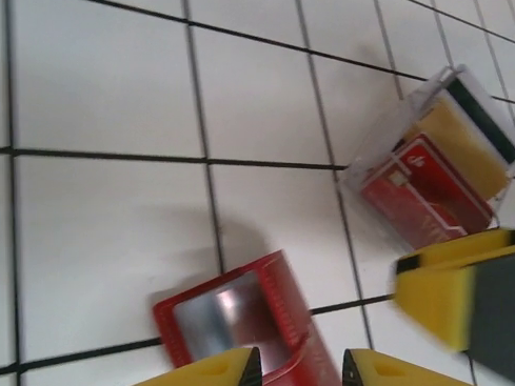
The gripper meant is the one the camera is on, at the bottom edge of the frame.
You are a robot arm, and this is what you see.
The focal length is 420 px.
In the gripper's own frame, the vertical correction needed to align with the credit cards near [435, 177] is 0.034 meters down.
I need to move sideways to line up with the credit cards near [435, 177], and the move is 0.096 meters right.
